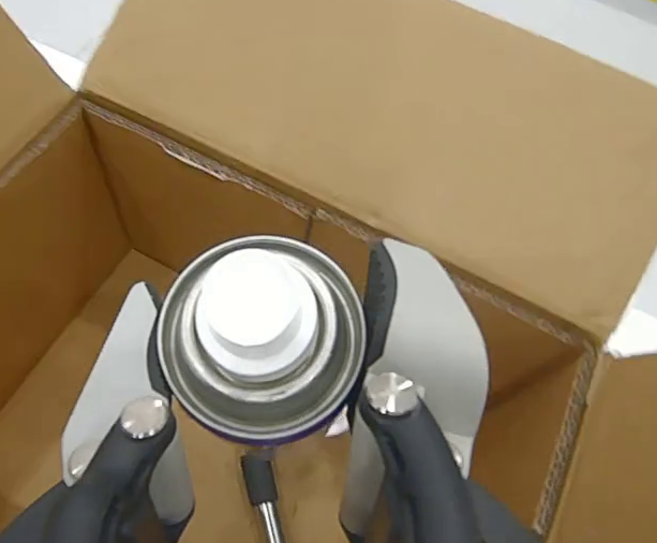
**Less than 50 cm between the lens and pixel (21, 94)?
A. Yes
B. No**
A. Yes

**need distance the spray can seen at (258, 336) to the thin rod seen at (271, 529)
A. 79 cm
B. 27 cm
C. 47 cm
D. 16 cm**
B. 27 cm

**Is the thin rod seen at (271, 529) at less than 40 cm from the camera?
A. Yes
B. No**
A. Yes

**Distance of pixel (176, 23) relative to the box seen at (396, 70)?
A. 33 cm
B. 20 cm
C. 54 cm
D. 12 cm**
D. 12 cm

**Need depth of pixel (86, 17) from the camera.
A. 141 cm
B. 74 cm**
A. 141 cm

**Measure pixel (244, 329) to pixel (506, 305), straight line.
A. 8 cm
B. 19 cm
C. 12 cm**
B. 19 cm

